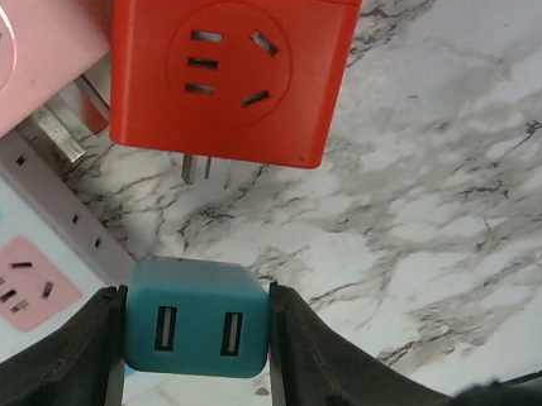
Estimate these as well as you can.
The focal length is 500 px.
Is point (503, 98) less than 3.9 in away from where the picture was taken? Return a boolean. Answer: False
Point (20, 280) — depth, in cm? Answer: 17.7 cm from the camera.
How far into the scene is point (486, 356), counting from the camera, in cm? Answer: It's roughly 26.3 cm from the lens.
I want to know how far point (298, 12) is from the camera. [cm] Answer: I'd say 12.2 cm.
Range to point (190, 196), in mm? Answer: The camera is 204 mm from point (190, 196).
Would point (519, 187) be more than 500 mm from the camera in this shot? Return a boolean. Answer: False
